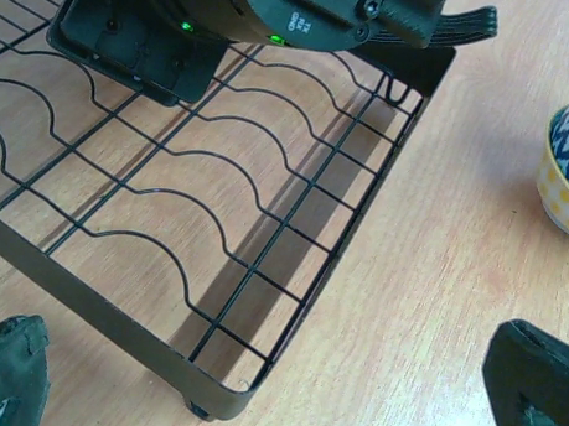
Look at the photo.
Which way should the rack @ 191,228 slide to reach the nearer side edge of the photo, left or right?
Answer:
left
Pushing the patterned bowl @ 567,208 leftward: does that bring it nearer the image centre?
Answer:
yes
